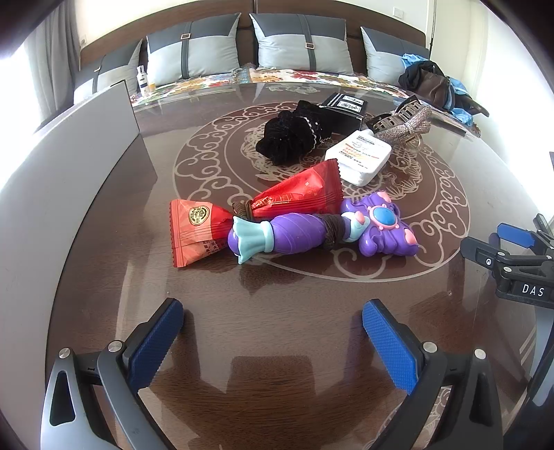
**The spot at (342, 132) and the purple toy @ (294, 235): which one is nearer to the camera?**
purple toy @ (294, 235)

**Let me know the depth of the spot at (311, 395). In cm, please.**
8.6

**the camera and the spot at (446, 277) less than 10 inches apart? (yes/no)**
yes

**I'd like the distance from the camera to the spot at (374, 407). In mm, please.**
78

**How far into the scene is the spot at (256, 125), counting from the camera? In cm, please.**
25.2

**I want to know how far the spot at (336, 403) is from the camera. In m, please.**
0.082

